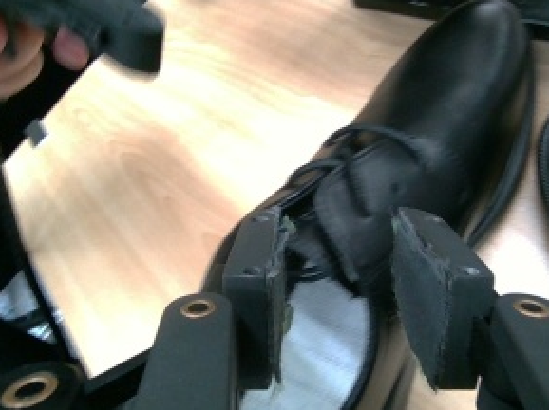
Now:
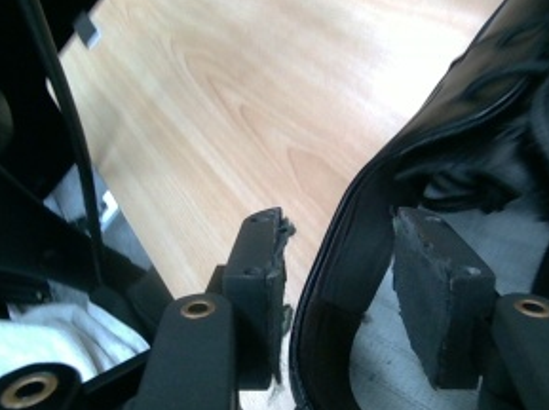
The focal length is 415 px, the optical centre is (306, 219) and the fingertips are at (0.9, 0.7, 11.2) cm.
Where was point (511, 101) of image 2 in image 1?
[312, 189]
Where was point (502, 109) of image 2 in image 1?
[304, 195]
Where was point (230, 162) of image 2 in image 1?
[154, 248]
